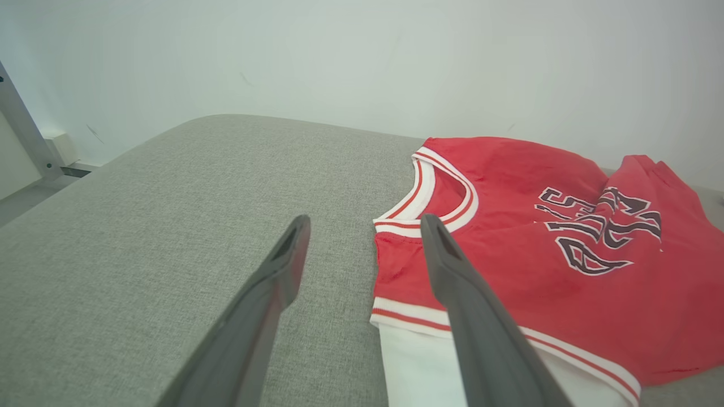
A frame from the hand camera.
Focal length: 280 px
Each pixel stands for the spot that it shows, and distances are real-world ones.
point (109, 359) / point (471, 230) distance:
26.8 cm
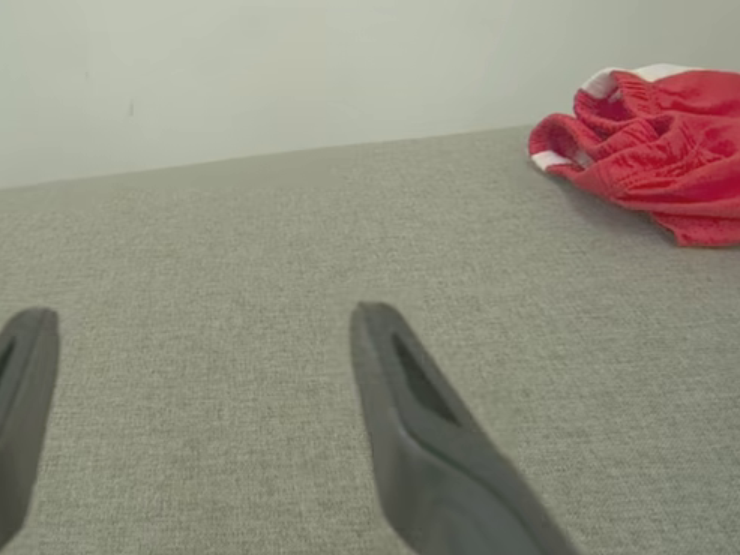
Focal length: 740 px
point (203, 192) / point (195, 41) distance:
23.6 cm
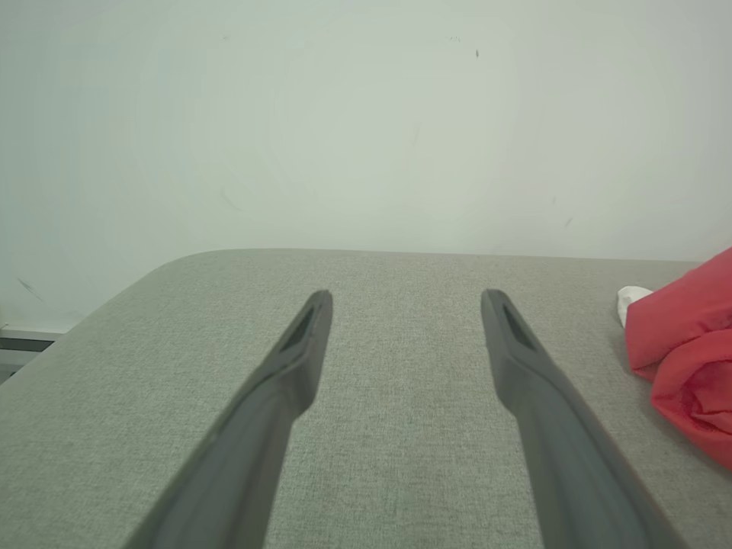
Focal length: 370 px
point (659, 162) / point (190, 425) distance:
72.5 cm
